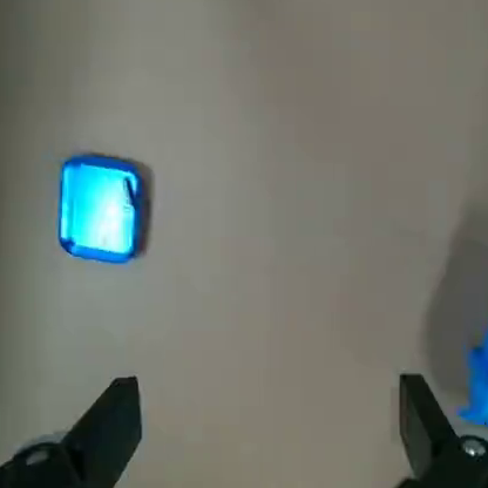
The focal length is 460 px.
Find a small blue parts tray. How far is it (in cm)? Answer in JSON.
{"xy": [102, 195], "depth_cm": 47.6}
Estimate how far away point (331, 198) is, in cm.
45.6
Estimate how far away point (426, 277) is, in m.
0.456
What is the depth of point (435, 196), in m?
0.442
